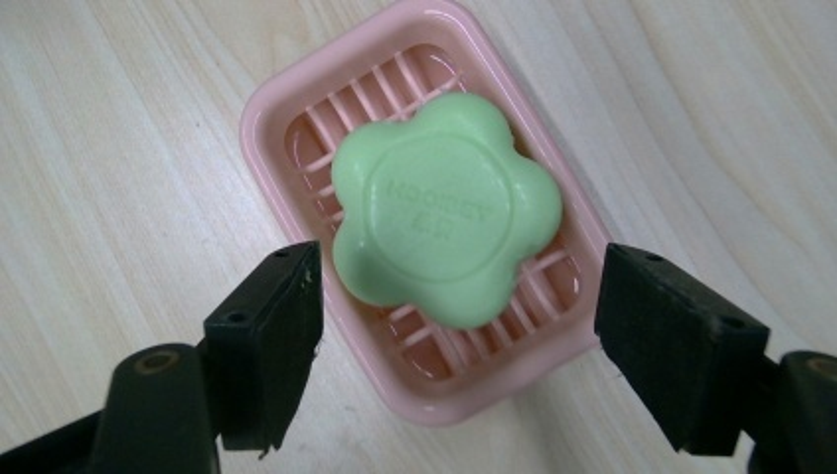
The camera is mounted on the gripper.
the green flower-shaped soap vs the pink soap dish nearer - the green flower-shaped soap
width across the green flower-shaped soap - 2.2 inches
